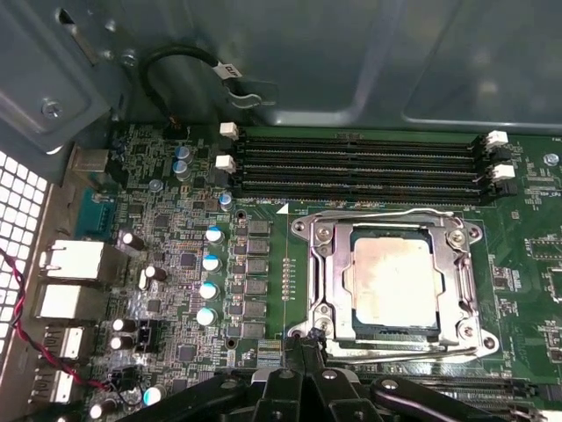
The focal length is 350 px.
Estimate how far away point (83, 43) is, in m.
0.134
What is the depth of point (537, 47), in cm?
15.1
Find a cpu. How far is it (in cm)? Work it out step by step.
Location: (393, 280)
Endpoints: (391, 326), (393, 237)
Size in the image = √((393 − 391)² + (326 − 237)²) = 89 px
Real size ≈ 4.4 cm
Depth = focal length × real size ÷ size in the image = 350 × 4.4 ÷ 89 = 17.3 cm
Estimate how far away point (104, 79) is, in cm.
15.2
